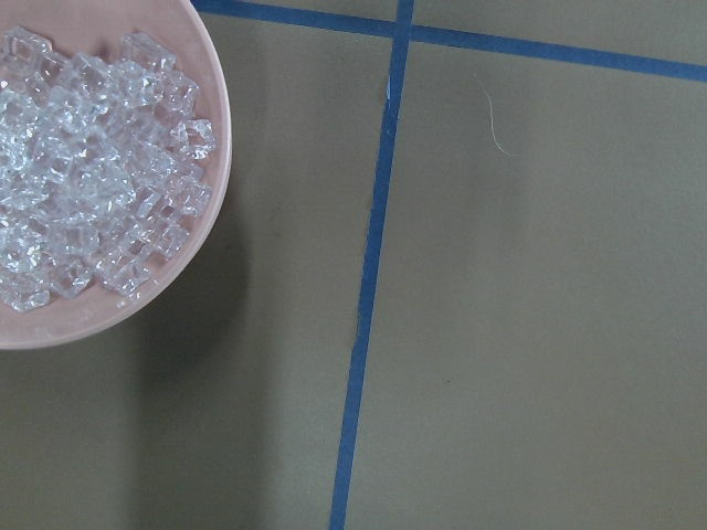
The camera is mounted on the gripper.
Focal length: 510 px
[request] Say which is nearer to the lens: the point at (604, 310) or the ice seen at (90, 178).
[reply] The ice seen at (90, 178)
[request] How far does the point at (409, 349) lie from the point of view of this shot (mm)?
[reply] ~335mm
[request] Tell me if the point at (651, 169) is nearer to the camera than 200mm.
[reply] No
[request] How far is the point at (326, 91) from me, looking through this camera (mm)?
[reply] ~326mm
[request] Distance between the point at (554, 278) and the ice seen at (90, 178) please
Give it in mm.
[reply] ~286mm
